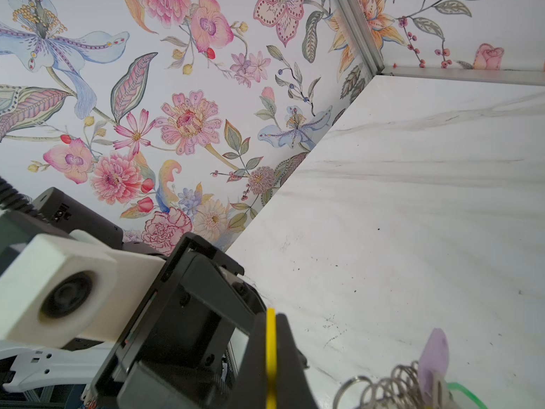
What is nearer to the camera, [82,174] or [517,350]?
[517,350]

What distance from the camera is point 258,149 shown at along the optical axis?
670mm

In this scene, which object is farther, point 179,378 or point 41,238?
point 179,378

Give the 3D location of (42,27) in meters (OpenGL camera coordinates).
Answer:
(-0.411, 0.296, -0.400)

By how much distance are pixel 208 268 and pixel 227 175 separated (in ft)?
1.781

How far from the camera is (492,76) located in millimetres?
447

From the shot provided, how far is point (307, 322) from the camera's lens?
437mm

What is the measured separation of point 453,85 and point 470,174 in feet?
0.687

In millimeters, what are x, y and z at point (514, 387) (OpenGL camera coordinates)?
(253, -179, -258)

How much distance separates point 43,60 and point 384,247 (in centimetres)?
69.7

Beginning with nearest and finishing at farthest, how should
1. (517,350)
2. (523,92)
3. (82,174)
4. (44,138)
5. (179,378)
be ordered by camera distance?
1. (179,378)
2. (517,350)
3. (523,92)
4. (44,138)
5. (82,174)

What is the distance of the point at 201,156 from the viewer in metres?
0.616

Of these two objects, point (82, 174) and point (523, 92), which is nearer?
point (523, 92)

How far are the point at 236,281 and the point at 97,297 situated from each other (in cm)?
8.5

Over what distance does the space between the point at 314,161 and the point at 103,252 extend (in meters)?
0.581

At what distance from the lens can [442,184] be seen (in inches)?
15.70

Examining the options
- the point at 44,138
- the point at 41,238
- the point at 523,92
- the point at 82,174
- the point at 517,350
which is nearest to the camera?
the point at 41,238

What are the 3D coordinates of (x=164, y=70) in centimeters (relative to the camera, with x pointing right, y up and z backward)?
(-23.6, 27.5, -50.0)

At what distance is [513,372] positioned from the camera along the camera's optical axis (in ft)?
0.863

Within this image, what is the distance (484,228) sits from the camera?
336 mm

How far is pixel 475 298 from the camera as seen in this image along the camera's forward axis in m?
0.309

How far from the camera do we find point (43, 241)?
8.6cm

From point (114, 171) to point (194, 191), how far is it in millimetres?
190
